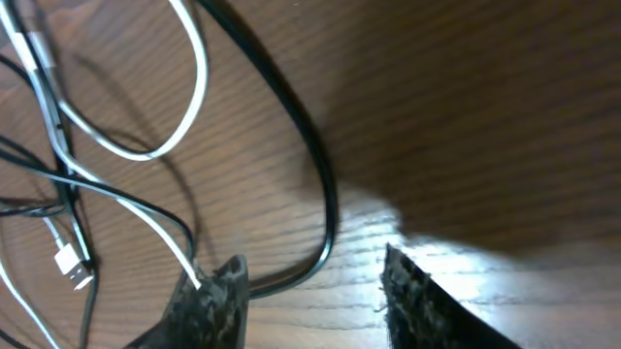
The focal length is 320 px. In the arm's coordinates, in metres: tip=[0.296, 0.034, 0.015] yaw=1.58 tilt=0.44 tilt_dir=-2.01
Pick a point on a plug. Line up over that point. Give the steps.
Plug: pixel (72, 266)
Spot straight below the gripper: (336, 248)
Error right in the picture ≈ -0.174 m
Error up in the picture ≈ -0.048 m
Picture right, in the arm's axes = (cos(yaw), sin(yaw)) = (cos(1.58), sin(1.58)) = (-0.009, 1.000)
Picture up, in the arm's axes = (-sin(yaw), cos(yaw)) = (-1.000, -0.009)
Move = error right × picture right + error up × picture up = -0.174 × (-0.009, 1.000) + (-0.048) × (-1.000, -0.009) = (0.050, -0.174) m
New position = tip + move = (0.296, 0.034) + (0.050, -0.174) = (0.346, -0.140) m
Distance to move = √(0.050² + (-0.174)²) = 0.181 m
Already lined up (within 0.02 m)? 0.181 ≥ 0.02, so no
